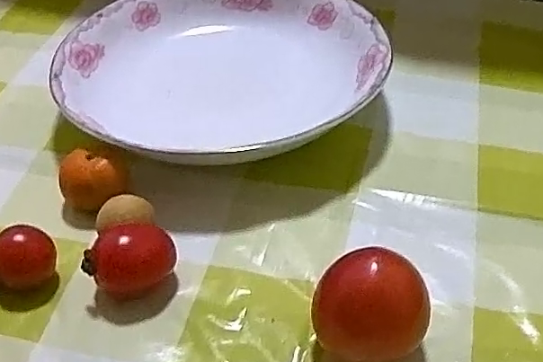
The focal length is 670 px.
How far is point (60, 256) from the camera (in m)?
0.279
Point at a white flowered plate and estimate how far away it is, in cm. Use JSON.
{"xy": [208, 67], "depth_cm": 37.3}
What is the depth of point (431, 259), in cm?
28.9
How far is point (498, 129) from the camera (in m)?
0.357
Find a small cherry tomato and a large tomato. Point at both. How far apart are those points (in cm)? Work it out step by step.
Small cherry tomato: pixel (129, 258), depth: about 25.1 cm
Large tomato: pixel (373, 303), depth: about 22.8 cm
Difference across the image: about 9.4 cm
Depth difference = 25.1 - 22.8 = 2.3 cm
Distance = sqrt(difference across the image^2 + depth difference^2) = sqrt(9.4^2 + 2.3^2) = 9.7 cm
